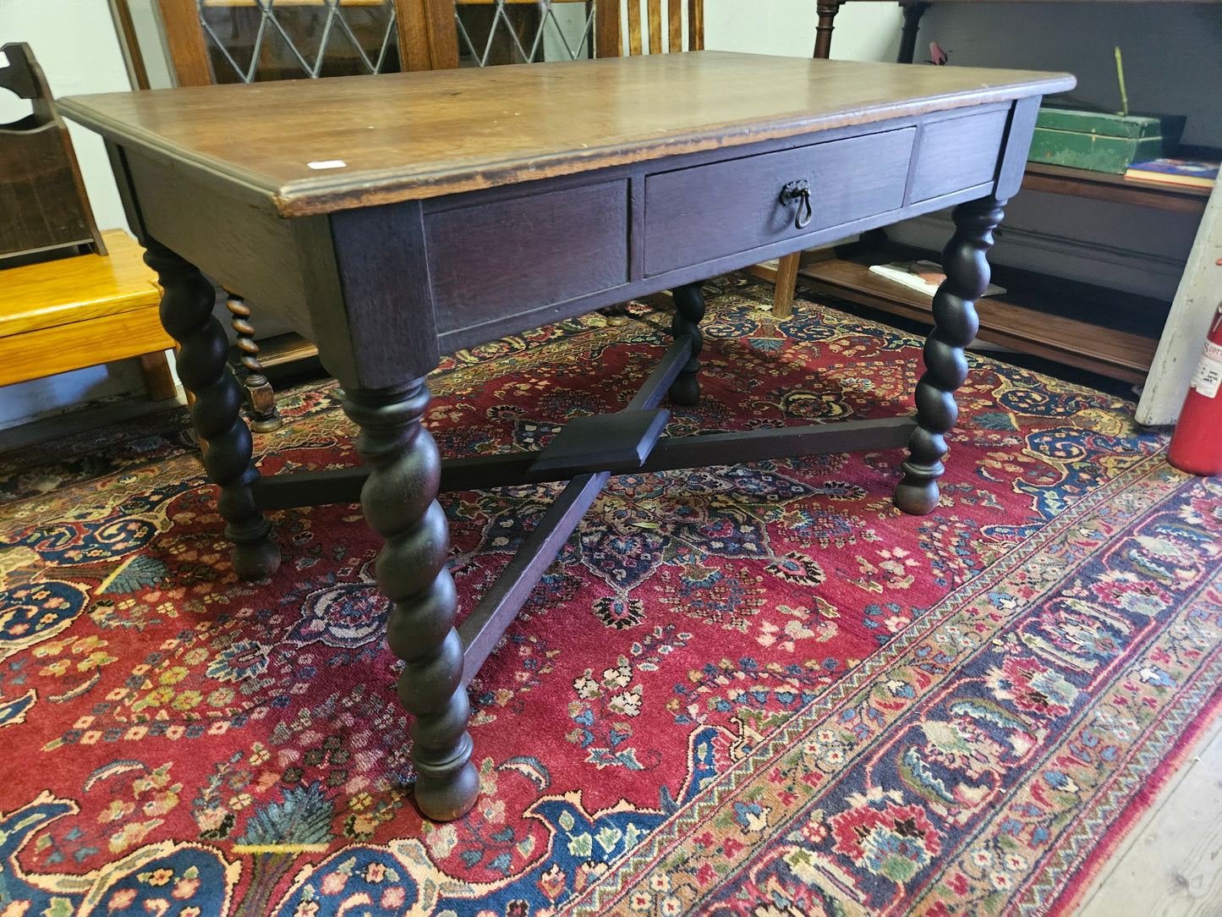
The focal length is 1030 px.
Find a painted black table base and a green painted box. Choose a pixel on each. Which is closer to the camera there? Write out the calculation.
Painted black table base: at (585, 466), depth ≈ 183.3 cm
Green painted box: at (1103, 139), depth ≈ 245.8 cm
Comparison: 183.3 < 245.8
Closer: painted black table base
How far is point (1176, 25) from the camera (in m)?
2.648
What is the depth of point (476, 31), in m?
2.579
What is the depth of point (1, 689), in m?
1.617
